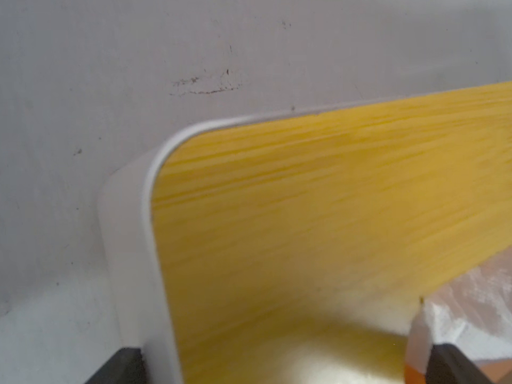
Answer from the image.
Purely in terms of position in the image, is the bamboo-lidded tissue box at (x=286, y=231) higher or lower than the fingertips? Higher
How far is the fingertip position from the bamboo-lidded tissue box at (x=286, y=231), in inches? Approximately 1.6 inches
